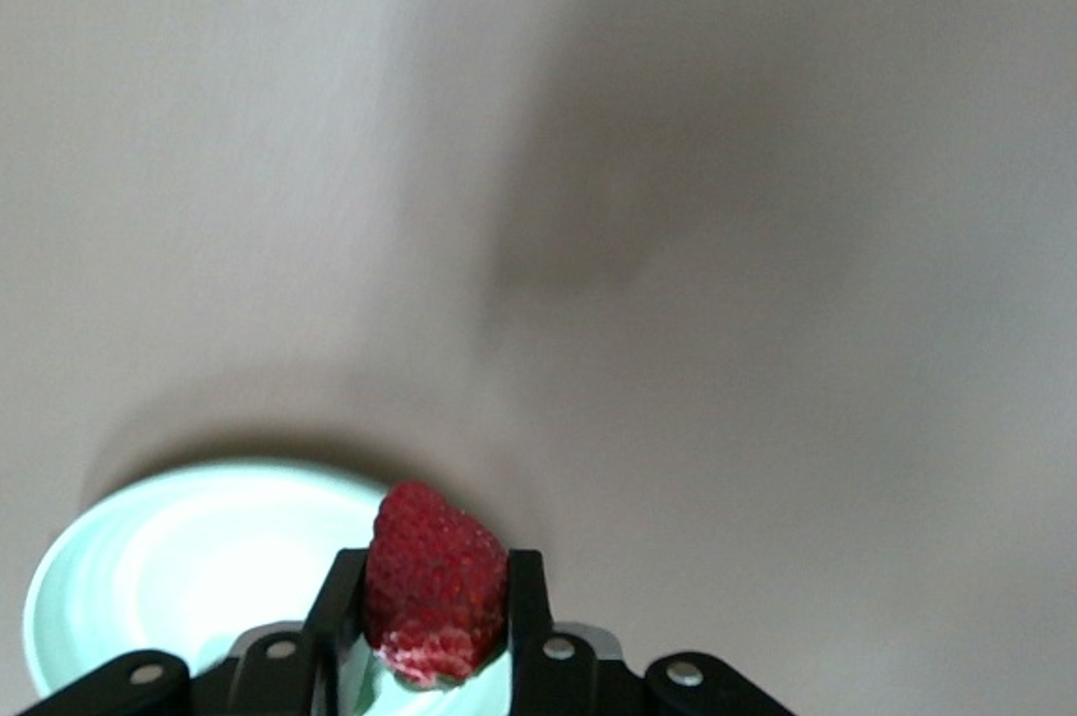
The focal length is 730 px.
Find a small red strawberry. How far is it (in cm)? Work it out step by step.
Position in the image: (436, 563)
Edge pixels: (430, 687), (440, 496)
Span in the image = √((440 - 430)² + (687 - 496)²) = 191 px
Actual span ≈ 3.6 cm
Depth = focal length × actual span / span in the image = 730 × 3.6 / 191 = 13.8 cm
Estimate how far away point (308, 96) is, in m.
0.227
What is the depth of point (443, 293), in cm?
25.2
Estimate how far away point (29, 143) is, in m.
0.235
